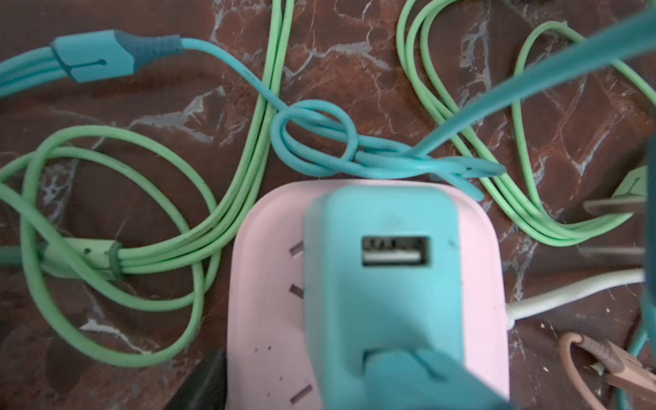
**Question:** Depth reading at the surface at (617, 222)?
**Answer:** 16.3 cm.

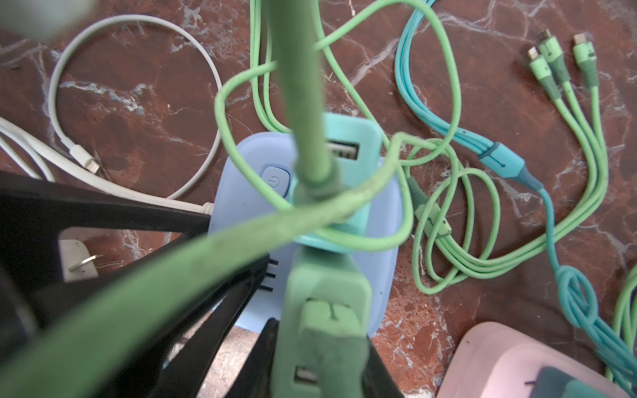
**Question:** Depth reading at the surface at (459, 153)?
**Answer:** 16.0 cm.

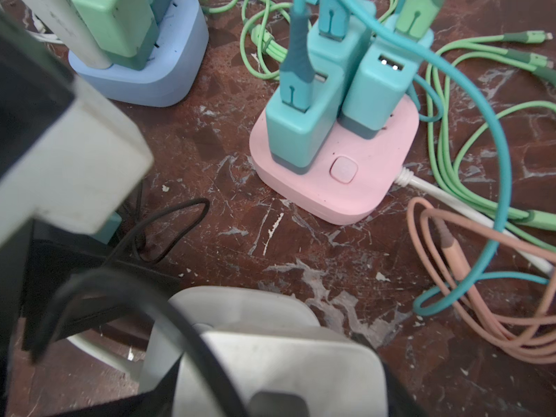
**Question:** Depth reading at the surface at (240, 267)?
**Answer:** 16.7 cm.

